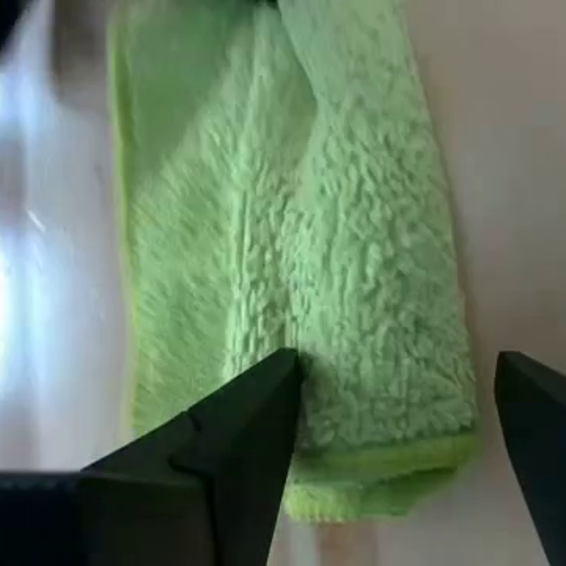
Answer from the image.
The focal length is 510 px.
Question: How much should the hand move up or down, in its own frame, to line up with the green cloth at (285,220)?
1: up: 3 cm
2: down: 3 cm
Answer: 1

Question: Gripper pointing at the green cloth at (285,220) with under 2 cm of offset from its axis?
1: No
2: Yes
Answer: 1

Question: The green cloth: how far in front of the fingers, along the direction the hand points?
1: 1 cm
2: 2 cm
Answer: 2

